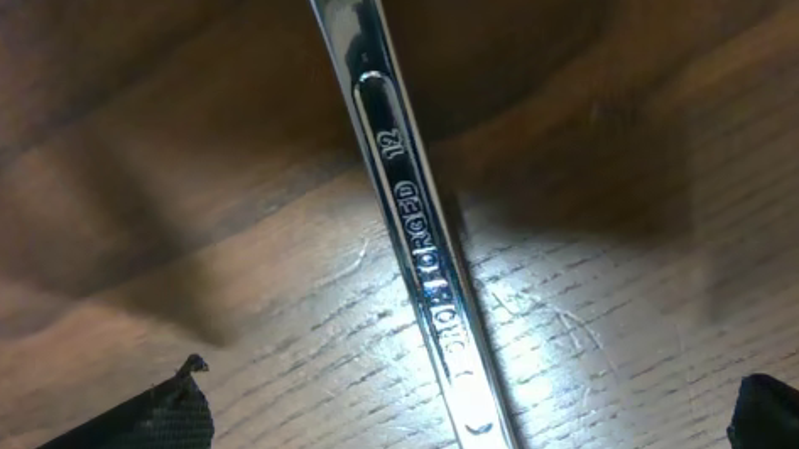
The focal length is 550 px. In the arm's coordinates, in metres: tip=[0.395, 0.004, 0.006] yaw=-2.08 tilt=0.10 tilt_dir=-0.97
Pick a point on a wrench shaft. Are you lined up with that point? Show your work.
Wrench shaft: pixel (418, 257)
Where the gripper would land: (462, 374)
Error right in the picture: about -0.008 m
Error up in the picture: about 0.025 m
Picture right, in the arm's axes = (cos(yaw), sin(yaw)) = (cos(-2.08), sin(-2.08)) = (-0.487, -0.873)
Picture up, in the arm's axes = (-sin(yaw), cos(yaw)) = (0.873, -0.487)
Move = error right * picture right + error up * picture up = -0.008 * (-0.487, -0.873) + 0.025 * (0.873, -0.487) = (0.026, -0.005) m
Target = tip + move = (0.395, 0.004) + (0.026, -0.005) = (0.421, -0.001) m
Distance to move = sqrt(0.026^2 + (-0.005)^2) = 0.026 m
Lined up (within 0.02 m)? 0.026 >= 0.02, so no
